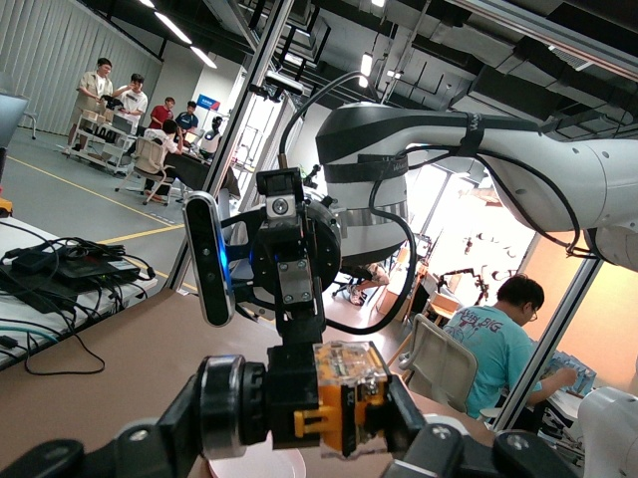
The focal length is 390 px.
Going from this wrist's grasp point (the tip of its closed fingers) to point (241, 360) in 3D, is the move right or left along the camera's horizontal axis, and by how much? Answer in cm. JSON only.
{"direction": "left", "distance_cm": 1.9}

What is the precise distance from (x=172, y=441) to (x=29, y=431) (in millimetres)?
648

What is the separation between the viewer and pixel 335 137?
1.308 ft

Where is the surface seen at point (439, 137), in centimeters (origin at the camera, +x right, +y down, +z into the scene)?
(12.1, -10.9, 39.7)

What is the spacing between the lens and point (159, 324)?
1.034m

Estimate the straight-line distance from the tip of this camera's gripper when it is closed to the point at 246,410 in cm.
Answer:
3.8

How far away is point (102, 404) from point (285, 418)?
71.5 centimetres

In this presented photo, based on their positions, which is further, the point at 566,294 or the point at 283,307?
the point at 566,294

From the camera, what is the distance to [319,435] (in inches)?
5.11

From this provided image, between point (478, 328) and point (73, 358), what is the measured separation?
1769 mm

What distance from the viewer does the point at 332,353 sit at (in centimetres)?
15.0

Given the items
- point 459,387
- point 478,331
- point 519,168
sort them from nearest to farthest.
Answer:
1. point 519,168
2. point 459,387
3. point 478,331

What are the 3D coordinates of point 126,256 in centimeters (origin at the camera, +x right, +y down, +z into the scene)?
(-63.4, 4.2, 124.2)

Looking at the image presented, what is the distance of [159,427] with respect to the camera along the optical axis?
0.386 ft

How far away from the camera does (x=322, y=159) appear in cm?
41.7

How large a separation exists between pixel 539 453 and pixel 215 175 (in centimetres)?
118.4

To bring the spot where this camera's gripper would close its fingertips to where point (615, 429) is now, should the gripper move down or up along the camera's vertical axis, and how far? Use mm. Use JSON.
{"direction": "down", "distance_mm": 231}

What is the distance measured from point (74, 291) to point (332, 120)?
0.882m

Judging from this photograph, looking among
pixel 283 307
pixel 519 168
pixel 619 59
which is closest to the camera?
pixel 283 307

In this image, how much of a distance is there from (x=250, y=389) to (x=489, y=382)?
1.977 metres

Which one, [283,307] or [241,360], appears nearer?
[241,360]

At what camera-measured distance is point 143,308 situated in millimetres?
1078

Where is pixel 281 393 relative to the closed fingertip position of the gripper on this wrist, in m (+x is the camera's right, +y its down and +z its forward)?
(-0.003, -0.011, -0.034)

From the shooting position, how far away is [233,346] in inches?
43.02

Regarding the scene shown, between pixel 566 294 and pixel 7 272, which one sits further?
pixel 566 294

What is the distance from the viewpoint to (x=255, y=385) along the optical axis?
0.134 m

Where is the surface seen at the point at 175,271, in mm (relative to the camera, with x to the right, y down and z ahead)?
(-476, 91, 1254)
